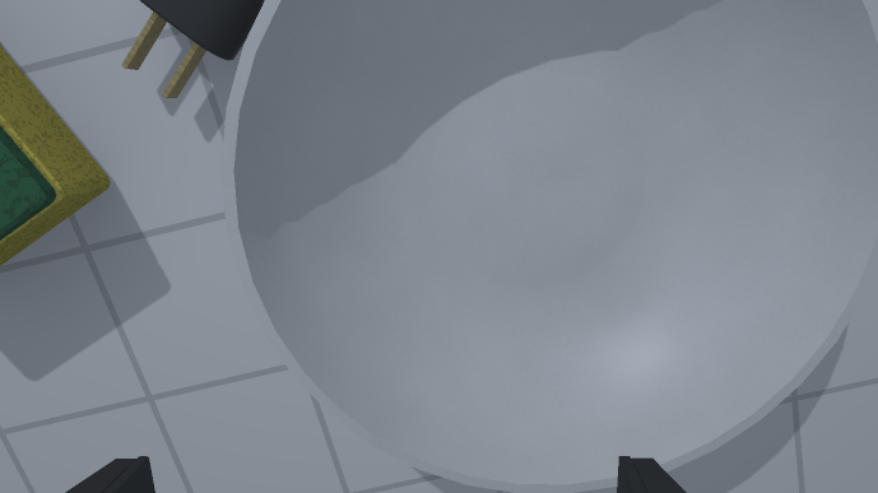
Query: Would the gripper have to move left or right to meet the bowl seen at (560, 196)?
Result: Right
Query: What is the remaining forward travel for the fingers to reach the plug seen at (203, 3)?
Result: About 5.2 centimeters
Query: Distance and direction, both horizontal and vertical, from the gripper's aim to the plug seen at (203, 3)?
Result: Left 5.2 centimeters, then up 10.5 centimeters
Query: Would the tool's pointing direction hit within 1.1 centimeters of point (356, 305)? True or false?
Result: False
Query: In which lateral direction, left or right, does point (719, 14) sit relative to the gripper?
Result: Right
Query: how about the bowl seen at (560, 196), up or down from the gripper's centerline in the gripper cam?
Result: Up
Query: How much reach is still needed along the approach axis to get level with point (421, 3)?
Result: About 5.7 centimeters
